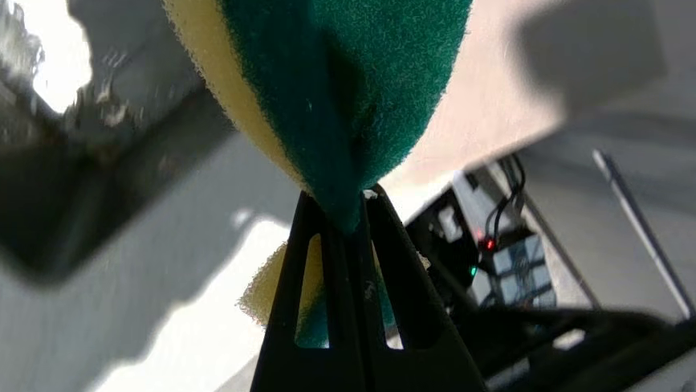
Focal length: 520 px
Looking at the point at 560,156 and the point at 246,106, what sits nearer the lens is the point at 246,106.
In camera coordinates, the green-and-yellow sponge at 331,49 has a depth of 8.4 cm.
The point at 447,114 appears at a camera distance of 28.7 cm.
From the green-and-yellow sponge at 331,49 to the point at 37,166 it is 33.6 cm.
